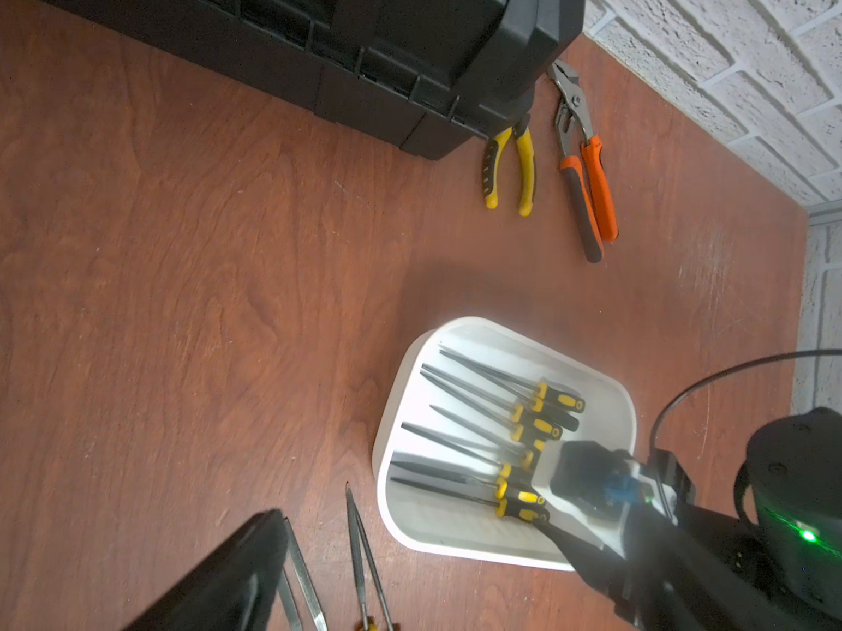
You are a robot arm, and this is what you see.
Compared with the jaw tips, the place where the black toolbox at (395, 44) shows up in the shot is higher.
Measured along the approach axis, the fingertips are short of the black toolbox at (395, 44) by 17.8 centimeters.
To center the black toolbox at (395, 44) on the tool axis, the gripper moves 3.3 centimeters to the left and 12.0 centimeters up.
